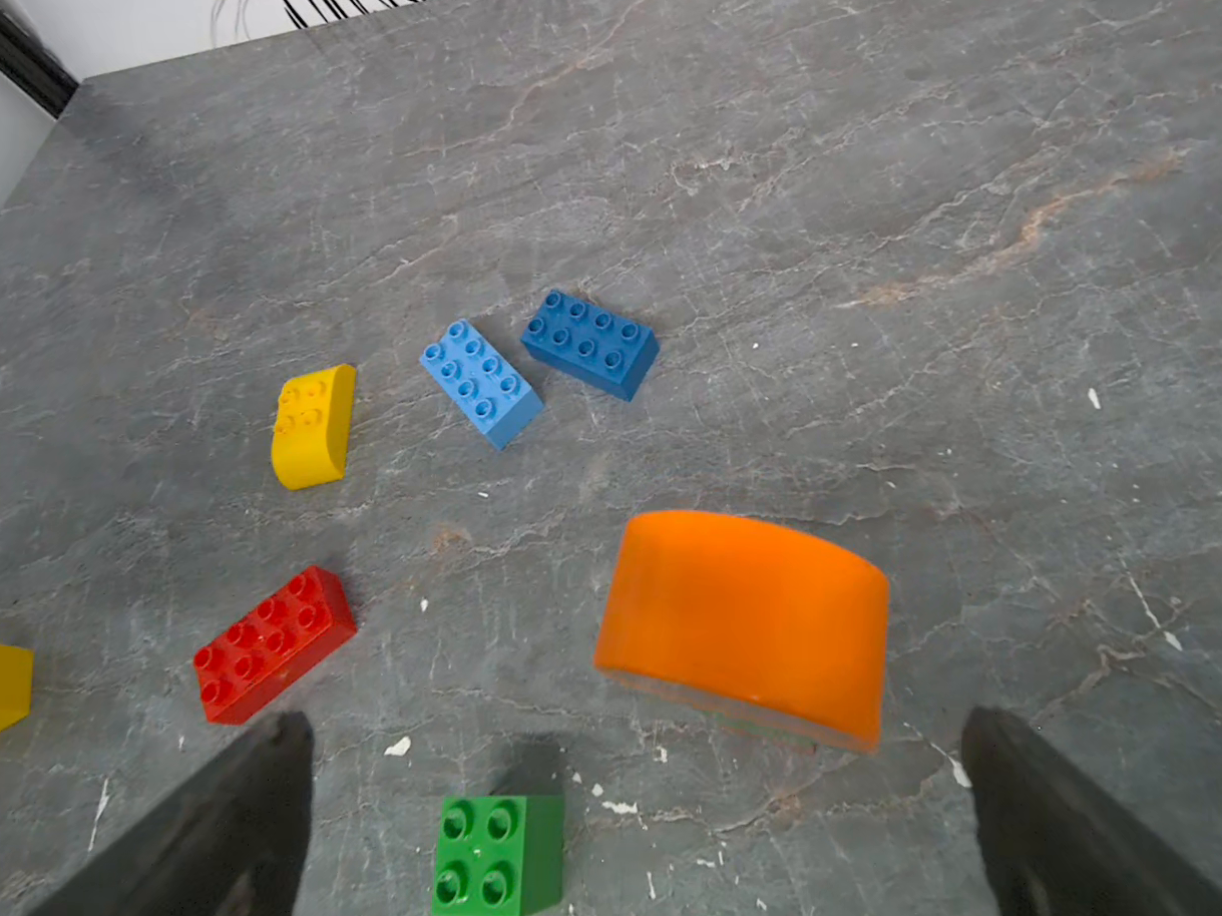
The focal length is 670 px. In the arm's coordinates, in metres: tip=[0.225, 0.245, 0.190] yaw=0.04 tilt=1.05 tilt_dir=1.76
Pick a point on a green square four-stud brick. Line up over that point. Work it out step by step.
Green square four-stud brick: pixel (496, 852)
Spot straight below the gripper: (771, 795)
Offset right in the picture ~ -0.088 m
Offset up in the picture ~ -0.017 m
Picture right, in the arm's axes = (cos(yaw), sin(yaw)) = (cos(0.04), sin(0.04)) = (0.999, 0.040)
Picture up, in the arm's axes = (-sin(yaw), cos(yaw)) = (-0.040, 0.999)
Move = offset right * picture right + offset up * picture up = -0.088 * (0.999, 0.040) + (-0.017) * (-0.040, 0.999) = (-0.087, -0.021) m
New position = tip + move = (0.225, 0.245) + (-0.087, -0.021) = (0.138, 0.224) m
Distance to move = sqrt((-0.087)**2 + (-0.021)**2) = 0.089 m
Lined up already (within 0.02 m)? 0.089 >= 0.02, so no
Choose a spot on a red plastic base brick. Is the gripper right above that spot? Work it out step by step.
Red plastic base brick: pixel (296, 626)
Spot straight below the gripper: (771, 795)
Offset right in the picture ~ -0.202 m
Offset up in the picture ~ 0.059 m
Picture right, in the arm's axes = (cos(yaw), sin(yaw)) = (cos(0.04), sin(0.04)) = (0.999, 0.040)
Picture up, in the arm's axes = (-sin(yaw), cos(yaw)) = (-0.040, 0.999)
Move = offset right * picture right + offset up * picture up = -0.202 * (0.999, 0.040) + 0.059 * (-0.040, 0.999) = (-0.204, 0.051) m
New position = tip + move = (0.225, 0.245) + (-0.204, 0.051) = (0.021, 0.296) m
Distance to move = sqrt((-0.204)**2 + 0.051**2) = 0.210 m
Lined up (within 0.02 m)? 0.210 >= 0.02, so no
